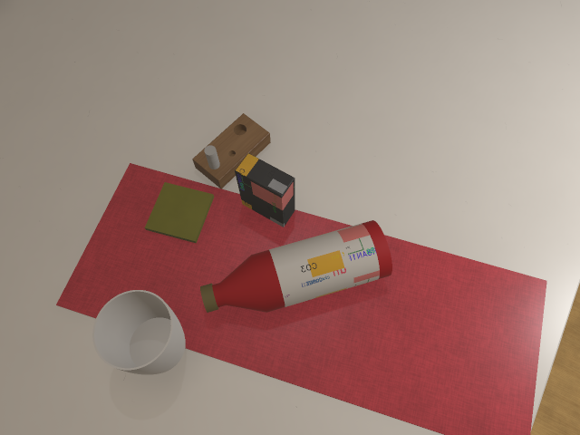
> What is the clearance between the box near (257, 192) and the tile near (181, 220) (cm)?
~4 cm
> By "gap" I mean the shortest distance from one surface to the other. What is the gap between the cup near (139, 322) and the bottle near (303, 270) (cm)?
~3 cm
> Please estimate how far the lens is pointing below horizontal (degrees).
~66 deg
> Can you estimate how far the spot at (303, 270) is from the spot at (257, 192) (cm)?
~11 cm
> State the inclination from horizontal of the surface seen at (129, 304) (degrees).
~87 deg
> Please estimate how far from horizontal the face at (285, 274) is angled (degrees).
~14 deg
